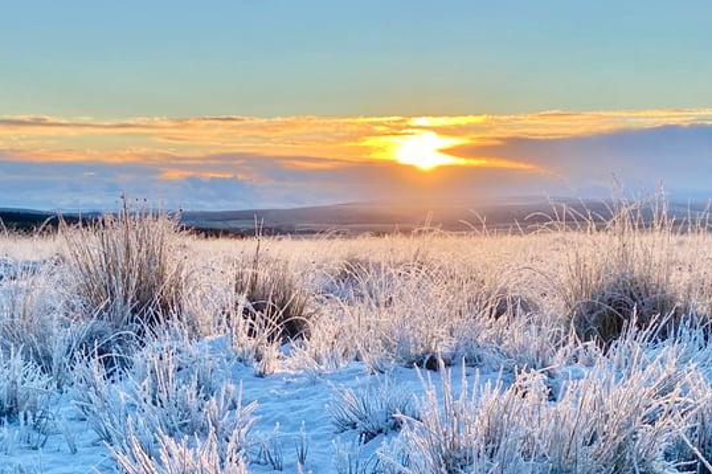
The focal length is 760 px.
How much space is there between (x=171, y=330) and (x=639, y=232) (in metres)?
4.13

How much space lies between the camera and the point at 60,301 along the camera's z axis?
21.3ft

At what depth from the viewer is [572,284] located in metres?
6.38

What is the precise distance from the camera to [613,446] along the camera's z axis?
2997 millimetres

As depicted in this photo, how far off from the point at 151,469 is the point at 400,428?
1486 millimetres

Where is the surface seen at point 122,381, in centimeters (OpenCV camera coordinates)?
(-156, 97, 512)

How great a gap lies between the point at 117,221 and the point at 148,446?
3.51m

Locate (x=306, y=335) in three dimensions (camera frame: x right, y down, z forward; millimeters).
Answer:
(-465, 927, 7156)

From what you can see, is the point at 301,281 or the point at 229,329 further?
the point at 301,281

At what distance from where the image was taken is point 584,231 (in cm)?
729

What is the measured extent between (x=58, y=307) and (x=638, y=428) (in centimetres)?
454

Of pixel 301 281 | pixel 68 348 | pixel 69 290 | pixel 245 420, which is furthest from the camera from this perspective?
pixel 301 281

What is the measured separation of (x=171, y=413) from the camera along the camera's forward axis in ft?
13.4

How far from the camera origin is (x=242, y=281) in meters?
7.71

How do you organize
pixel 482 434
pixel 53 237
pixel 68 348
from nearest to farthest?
pixel 482 434 → pixel 68 348 → pixel 53 237

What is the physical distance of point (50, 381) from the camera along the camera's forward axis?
504 cm

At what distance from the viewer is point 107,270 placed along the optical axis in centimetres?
656

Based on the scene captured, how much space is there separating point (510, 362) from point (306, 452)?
161cm

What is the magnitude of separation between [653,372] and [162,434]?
230cm

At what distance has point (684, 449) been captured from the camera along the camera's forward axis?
11.3 ft

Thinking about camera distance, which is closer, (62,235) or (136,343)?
(136,343)

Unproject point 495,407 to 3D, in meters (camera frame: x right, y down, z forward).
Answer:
(0.57, 0.69, 3.09)

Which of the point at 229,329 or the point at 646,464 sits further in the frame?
the point at 229,329
